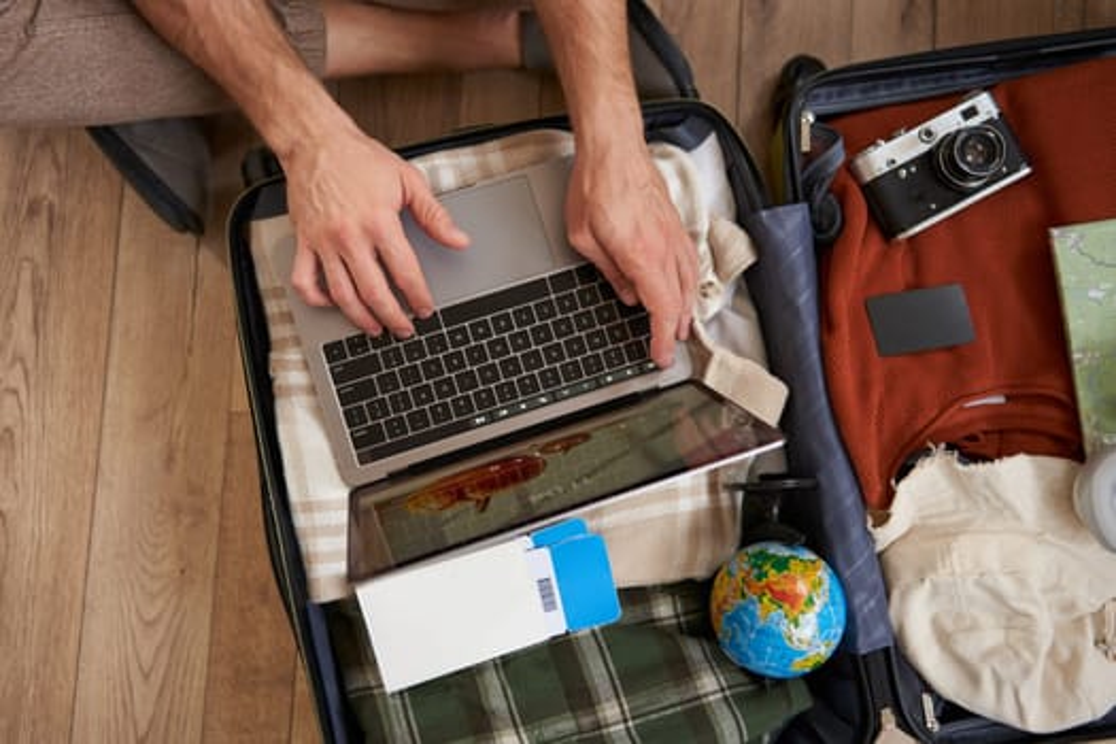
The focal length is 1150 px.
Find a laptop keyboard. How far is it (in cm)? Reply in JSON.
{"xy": [485, 362], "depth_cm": 90.7}
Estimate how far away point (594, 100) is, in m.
0.872
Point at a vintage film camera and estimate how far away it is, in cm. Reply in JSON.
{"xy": [940, 166], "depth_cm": 98.4}
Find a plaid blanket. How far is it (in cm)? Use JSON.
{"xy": [626, 526], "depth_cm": 95.9}
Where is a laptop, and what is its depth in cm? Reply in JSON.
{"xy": [504, 387], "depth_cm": 90.8}
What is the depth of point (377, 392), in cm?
90.7
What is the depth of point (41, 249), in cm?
118.3
